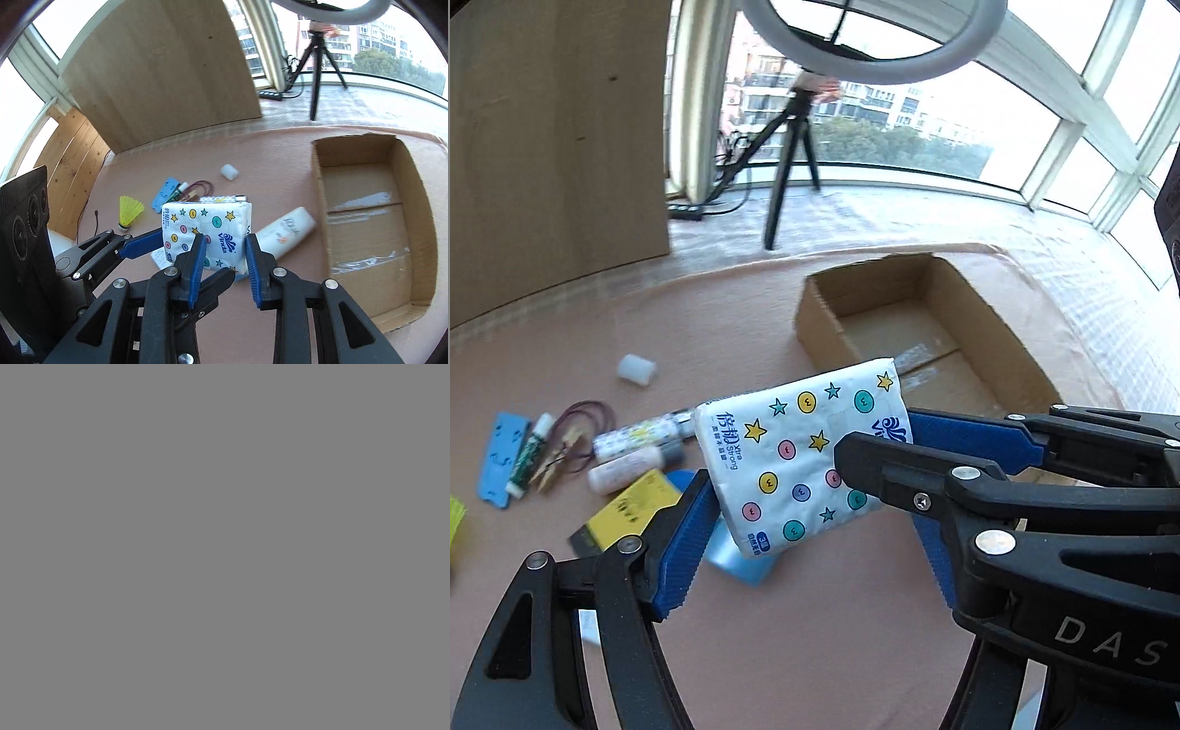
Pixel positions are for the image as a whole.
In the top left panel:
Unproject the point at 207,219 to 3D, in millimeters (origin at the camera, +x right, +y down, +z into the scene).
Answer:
(-12, 17, 120)

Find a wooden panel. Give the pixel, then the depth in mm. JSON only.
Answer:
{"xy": [168, 70], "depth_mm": 296}

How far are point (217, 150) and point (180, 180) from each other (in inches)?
3.96

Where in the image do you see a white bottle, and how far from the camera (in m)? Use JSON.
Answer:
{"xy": [285, 232], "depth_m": 0.212}

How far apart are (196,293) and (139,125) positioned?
504 mm

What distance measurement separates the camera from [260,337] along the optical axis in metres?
0.177

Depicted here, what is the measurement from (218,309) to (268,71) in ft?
1.734

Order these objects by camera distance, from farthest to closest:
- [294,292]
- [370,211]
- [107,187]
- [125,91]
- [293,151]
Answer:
[107,187] → [125,91] → [293,151] → [370,211] → [294,292]

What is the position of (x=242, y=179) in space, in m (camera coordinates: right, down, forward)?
(0.031, -0.026, 0.304)

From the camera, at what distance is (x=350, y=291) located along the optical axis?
6.26 inches

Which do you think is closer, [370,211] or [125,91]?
[370,211]

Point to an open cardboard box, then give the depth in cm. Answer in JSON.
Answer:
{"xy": [364, 224], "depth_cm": 18.9}

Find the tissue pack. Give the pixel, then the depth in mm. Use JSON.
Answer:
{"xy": [208, 234], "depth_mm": 119}

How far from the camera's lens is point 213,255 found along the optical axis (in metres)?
0.118

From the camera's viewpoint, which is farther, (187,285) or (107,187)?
(107,187)

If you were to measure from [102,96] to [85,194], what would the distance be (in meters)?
0.373

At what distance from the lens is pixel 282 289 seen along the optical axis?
2.56 inches

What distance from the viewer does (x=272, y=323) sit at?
0.183m

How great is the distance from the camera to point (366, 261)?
16.6 centimetres

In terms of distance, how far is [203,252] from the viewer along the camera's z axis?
0.343 ft

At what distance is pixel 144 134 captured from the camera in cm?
46.4

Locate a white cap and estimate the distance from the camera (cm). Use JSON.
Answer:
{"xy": [229, 171], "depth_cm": 31.0}

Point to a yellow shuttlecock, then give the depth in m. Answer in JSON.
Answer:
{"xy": [129, 210], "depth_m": 0.336}
